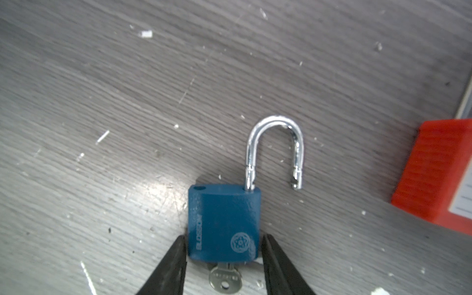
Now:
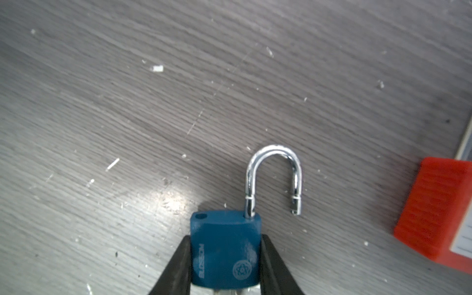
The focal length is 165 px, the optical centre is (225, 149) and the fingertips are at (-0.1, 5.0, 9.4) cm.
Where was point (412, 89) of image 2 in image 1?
[411, 51]
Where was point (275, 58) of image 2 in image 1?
[269, 20]
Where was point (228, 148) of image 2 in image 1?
[221, 117]
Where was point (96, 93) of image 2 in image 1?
[83, 62]
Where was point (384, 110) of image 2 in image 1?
[382, 74]
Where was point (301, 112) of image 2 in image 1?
[296, 77]
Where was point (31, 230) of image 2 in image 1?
[21, 208]
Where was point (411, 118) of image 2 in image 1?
[410, 82]
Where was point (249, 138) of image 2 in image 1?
[243, 106]
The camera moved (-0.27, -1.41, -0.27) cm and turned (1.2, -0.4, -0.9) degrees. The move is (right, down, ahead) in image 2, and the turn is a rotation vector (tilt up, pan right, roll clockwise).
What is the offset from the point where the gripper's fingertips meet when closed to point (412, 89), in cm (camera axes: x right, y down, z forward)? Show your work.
Same point in image 1: (411, 51)
Lens distortion: small
Corrected for the turn = (411, 51) rotated by (-1.2, 0.4, 0.9) degrees = (413, 58)
Disparity in y = 58 - 89 = -31 px
Pixels from centre = 58 - 149 = -91 px
Depth = (focal length · move down - pixels from centre · move ahead) / disparity = (165 · (-1.41) - (-91) · (-0.27)) / (-31) = (-232.65 - 24.57) / (-31) = -257.22 / (-31) = 8.3 cm
Right of the camera ≈ 9.4 cm
Down from the camera ≈ -2.8 cm
Offset = (right, down, depth) - fingertips = (9.4, -2.8, 8.3) - (-0.1, 5.0, 9.4) = (9.5, -7.8, -1.1) cm
Would the fingertips close on that exact spot? no
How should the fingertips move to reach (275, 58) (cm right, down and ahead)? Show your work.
Same point in image 1: (269, 20)
Lens distortion: small
Corrected for the turn = (269, 20) rotated by (-1.2, 0.4, 0.9) degrees = (271, 26)
Disparity in y = 26 - 58 = -32 px
Pixels from centre = 26 - 149 = -123 px
Depth = (focal length · move down - pixels from centre · move ahead) / disparity = (165 · (-1.41) - (-123) · (-0.27)) / (-32) = (-232.65 - 33.21) / (-32) = -265.86 / (-32) = 8.3 cm
Right of the camera ≈ 2.5 cm
Down from the camera ≈ -4.3 cm
Offset = (right, down, depth) - fingertips = (2.5, -4.3, 8.3) - (-0.1, 5.0, 9.4) = (2.6, -9.3, -1.1) cm
Would the fingertips close on that exact spot? no
